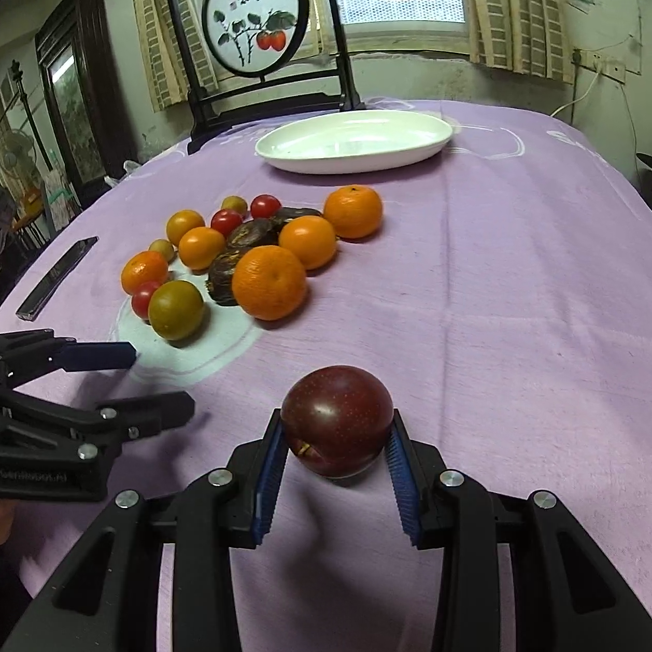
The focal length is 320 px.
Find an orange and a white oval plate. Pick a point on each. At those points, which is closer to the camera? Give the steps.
Orange: pixel (270, 277), depth ~ 17.1 cm
White oval plate: pixel (356, 141), depth ~ 39.0 cm
Comparison: 17.1 < 39.0
Closer to the camera: orange
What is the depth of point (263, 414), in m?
0.153
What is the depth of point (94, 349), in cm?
15.8
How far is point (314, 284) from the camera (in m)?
0.209
